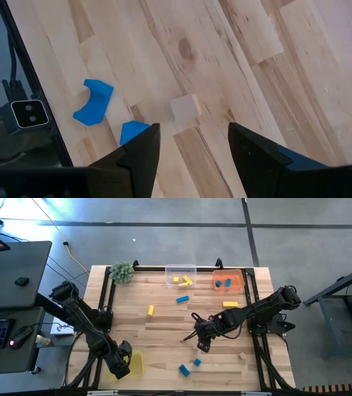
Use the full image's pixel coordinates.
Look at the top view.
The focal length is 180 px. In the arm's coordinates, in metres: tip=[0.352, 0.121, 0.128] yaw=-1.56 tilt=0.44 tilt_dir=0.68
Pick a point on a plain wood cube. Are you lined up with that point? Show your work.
Plain wood cube: at (185, 107)
Spot straight below the gripper: (216, 110)
Error right in the picture ≈ -0.034 m
Error up in the picture ≈ 0.006 m
Picture right, in the arm's axes = (cos(yaw), sin(yaw)) = (cos(-1.56), sin(-1.56)) = (0.011, -1.000)
Picture up, in the arm's axes = (-sin(yaw), cos(yaw)) = (1.000, 0.011)
Move = error right * picture right + error up * picture up = -0.034 * (0.011, -1.000) + 0.006 * (1.000, 0.011) = (0.006, 0.034) m
Goal = tip + move = (0.352, 0.121) + (0.006, 0.034) = (0.358, 0.155) m
Distance to move = sqrt(0.006^2 + 0.034^2) = 0.035 m
Lined up (within 0.02 m)? 0.035 >= 0.02, so no
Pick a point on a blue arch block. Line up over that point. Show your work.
Blue arch block: at (92, 102)
Spot straight below the gripper: (216, 110)
Error right in the picture ≈ -0.183 m
Error up in the picture ≈ 0.011 m
Picture right, in the arm's axes = (cos(yaw), sin(yaw)) = (cos(-1.56), sin(-1.56)) = (0.011, -1.000)
Picture up, in the arm's axes = (-sin(yaw), cos(yaw)) = (1.000, 0.011)
Move = error right * picture right + error up * picture up = -0.183 * (0.011, -1.000) + 0.011 * (1.000, 0.011) = (0.009, 0.183) m
Goal = tip + move = (0.352, 0.121) + (0.009, 0.183) = (0.361, 0.304) m
Distance to move = sqrt(0.009^2 + 0.183^2) = 0.183 m
Lined up before moving (within 0.02 m)? 0.183 >= 0.02, so no
